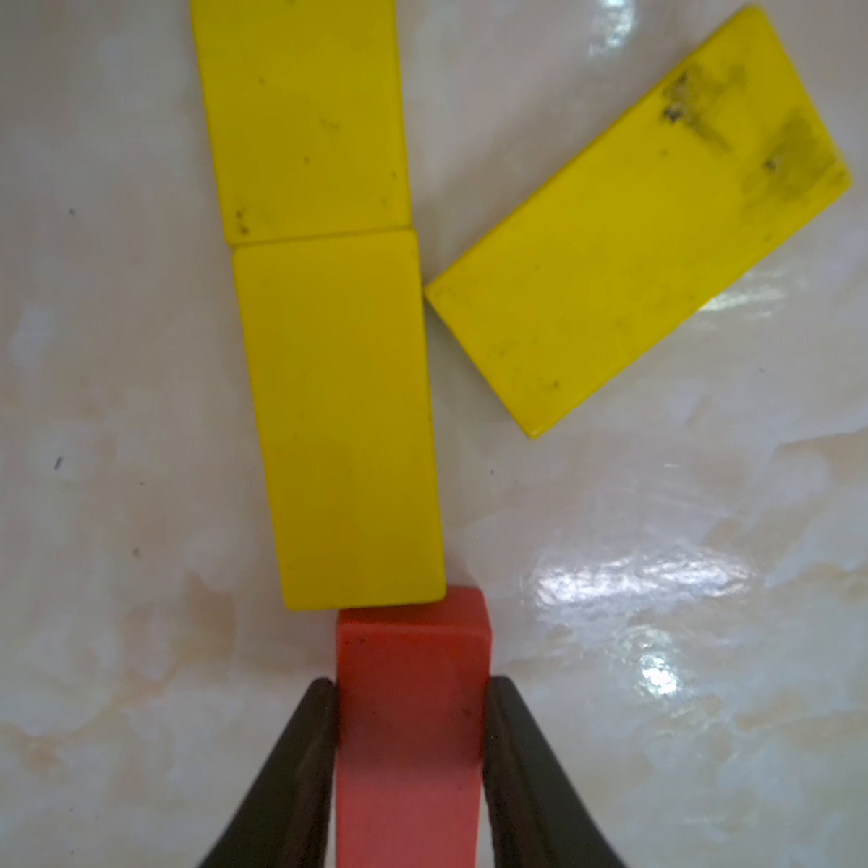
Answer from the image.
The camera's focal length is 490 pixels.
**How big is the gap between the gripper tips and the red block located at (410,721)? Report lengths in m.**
about 0.005 meters

